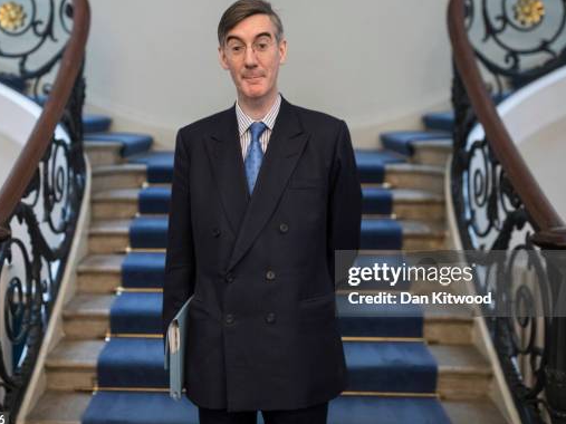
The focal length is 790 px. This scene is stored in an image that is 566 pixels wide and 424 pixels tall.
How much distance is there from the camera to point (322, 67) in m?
6.12

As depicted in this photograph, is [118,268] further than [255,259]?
Yes

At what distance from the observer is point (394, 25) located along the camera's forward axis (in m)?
6.09

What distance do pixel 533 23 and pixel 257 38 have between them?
4539mm

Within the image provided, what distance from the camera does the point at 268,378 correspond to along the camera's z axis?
1889mm

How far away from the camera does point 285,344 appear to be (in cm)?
190

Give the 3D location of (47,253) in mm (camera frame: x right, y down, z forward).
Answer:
(-1160, 206, 3898)

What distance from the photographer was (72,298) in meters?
4.18

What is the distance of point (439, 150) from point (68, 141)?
227cm

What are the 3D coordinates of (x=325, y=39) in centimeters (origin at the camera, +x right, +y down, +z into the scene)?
(33, -132, 609)

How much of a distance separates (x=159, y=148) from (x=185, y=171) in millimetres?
4229

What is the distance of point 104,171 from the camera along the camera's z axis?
4.92m

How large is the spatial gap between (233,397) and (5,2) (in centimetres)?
499

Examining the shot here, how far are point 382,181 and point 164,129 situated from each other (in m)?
1.99

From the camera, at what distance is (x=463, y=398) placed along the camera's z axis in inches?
145

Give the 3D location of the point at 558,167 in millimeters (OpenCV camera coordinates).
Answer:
(1782, -285, 5153)

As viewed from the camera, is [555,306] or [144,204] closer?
[555,306]

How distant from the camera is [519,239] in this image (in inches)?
204

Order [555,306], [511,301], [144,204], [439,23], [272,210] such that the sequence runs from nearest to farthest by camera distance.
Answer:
[272,210] → [555,306] → [511,301] → [144,204] → [439,23]

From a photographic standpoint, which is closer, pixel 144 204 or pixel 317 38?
pixel 144 204

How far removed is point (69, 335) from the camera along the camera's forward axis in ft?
13.2

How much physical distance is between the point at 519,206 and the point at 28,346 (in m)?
2.27

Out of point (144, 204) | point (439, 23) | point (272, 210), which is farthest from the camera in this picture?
point (439, 23)
